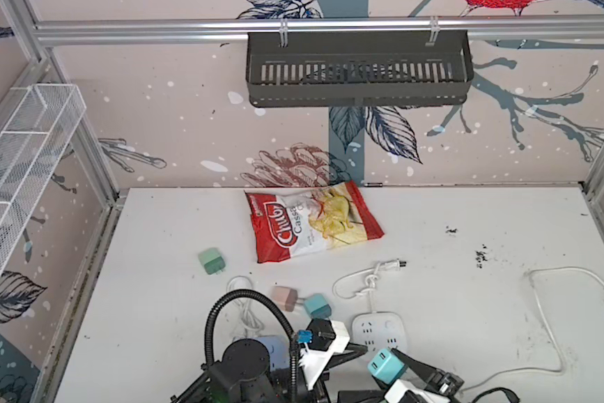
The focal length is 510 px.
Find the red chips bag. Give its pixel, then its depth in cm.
(285, 224), 109.9 cm
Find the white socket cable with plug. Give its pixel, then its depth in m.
(350, 284), 1.054 m
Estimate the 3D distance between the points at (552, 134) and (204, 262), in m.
0.83
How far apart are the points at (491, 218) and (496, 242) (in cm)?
6.5
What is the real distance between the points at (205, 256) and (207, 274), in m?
0.04
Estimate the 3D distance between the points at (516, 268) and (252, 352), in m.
0.69
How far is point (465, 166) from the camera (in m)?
1.23
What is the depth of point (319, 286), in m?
1.06
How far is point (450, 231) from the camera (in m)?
1.15
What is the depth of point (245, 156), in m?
1.21
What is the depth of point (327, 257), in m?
1.10
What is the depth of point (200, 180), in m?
1.26
